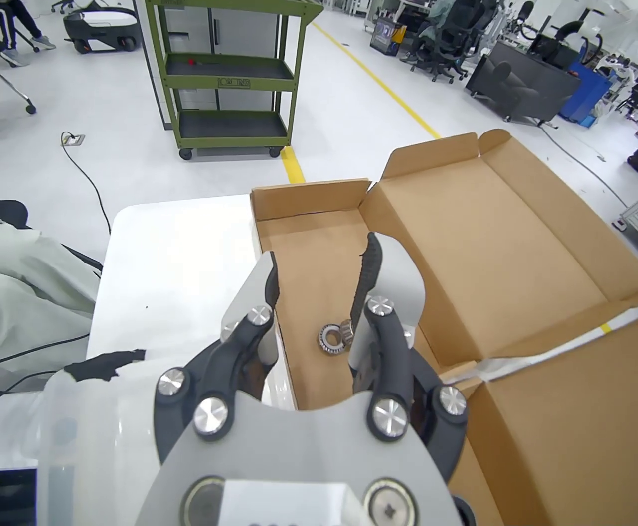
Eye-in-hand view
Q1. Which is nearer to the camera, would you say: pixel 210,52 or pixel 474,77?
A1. pixel 210,52

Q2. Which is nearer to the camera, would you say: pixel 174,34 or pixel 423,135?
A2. pixel 174,34

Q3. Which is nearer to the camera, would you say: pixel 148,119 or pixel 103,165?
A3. pixel 103,165

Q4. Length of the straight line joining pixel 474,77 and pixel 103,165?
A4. 11.9 feet

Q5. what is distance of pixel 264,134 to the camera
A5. 4.5 feet

